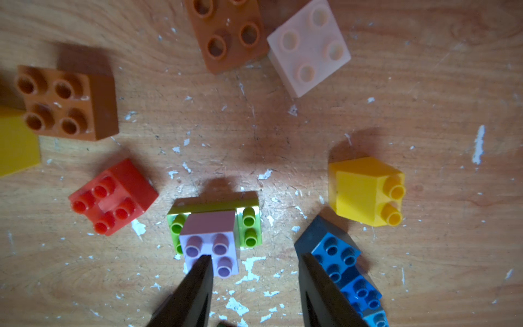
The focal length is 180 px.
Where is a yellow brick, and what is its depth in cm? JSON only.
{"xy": [362, 192], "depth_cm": 11.2}
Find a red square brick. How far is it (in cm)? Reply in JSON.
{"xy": [113, 197], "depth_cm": 10.9}
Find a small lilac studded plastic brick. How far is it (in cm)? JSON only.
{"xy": [209, 247], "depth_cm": 10.8}
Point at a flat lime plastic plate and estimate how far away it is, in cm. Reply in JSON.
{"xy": [249, 226], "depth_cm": 12.6}
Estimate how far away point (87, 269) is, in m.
0.147
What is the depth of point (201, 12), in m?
0.084
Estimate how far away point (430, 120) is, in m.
0.125
